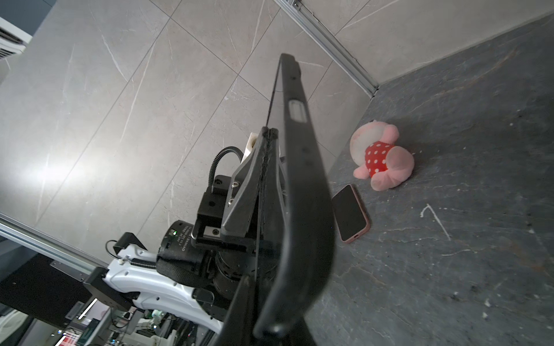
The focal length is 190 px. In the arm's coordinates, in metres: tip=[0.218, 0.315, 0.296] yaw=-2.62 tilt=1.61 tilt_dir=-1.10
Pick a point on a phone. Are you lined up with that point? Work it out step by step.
Phone: pixel (353, 220)
Where the gripper would land if it went straight down: below the image
Error right in the image ≈ -0.019 m
Error up in the image ≈ 0.304 m
Image right, in the arm's axes = (cos(yaw), sin(yaw)) = (cos(-2.62), sin(-2.62)) = (-0.867, -0.498)
Image up, in the arm's axes = (-sin(yaw), cos(yaw)) = (0.498, -0.867)
Move = error right × image right + error up × image up = -0.019 × (-0.867, -0.498) + 0.304 × (0.498, -0.867) = (0.168, -0.254) m
Target = tip + move = (0.218, 0.315) + (0.168, -0.254) = (0.386, 0.061) m
Length of the move = √(0.168² + (-0.254)²) = 0.305 m
Lined up (within 0.02 m)? 0.305 ≥ 0.02, so no
